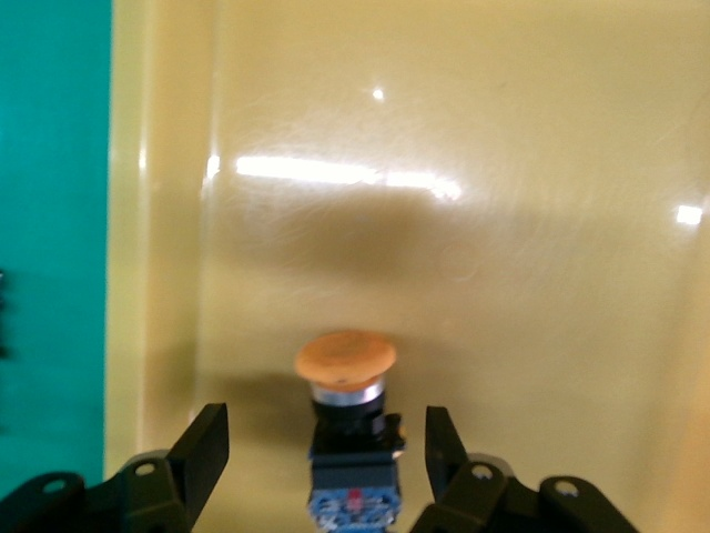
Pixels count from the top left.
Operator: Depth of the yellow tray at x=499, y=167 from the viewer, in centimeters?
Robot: around 17.4 cm
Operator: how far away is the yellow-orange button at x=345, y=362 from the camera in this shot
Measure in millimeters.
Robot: around 161 mm
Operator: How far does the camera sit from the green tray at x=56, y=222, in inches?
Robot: around 7.1 in
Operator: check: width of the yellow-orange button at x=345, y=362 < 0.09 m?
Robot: yes
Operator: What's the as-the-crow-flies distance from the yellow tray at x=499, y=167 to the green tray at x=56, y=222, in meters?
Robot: around 0.187 m
